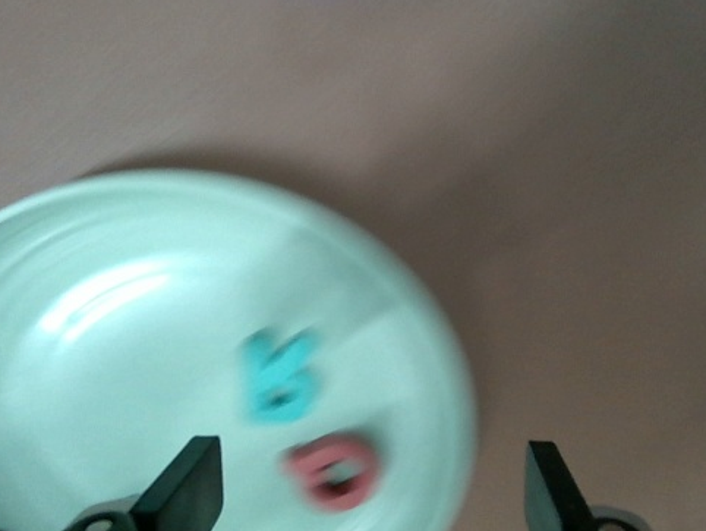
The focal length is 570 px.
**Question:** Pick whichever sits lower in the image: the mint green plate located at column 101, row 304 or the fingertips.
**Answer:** the fingertips

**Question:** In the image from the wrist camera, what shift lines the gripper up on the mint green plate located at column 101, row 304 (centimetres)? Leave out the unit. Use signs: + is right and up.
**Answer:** -10.0, 4.3

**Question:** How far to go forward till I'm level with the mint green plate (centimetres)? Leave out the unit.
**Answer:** 4.0

